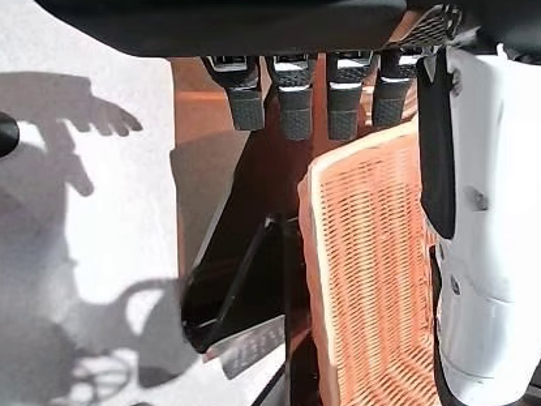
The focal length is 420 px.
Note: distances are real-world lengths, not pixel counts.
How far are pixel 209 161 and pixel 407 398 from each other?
46.3 centimetres

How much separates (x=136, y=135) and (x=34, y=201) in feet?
0.52

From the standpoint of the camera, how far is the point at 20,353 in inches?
23.60

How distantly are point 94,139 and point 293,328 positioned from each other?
39.3 centimetres

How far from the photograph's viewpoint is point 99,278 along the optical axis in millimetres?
654

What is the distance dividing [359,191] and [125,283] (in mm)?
406

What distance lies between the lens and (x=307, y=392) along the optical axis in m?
0.48

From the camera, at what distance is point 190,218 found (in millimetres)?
731

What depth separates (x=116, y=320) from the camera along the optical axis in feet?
2.21

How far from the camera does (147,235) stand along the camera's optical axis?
69.1cm

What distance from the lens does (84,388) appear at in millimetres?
654

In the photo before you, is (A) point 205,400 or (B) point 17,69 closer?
(B) point 17,69

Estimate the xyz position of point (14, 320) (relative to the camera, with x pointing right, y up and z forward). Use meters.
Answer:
(-0.321, -0.146, 0.592)

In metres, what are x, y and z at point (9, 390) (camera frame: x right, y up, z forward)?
(-0.325, -0.234, 0.594)

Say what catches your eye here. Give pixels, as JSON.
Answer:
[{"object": "basket", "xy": [372, 303]}]

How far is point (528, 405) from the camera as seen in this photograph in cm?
49.1
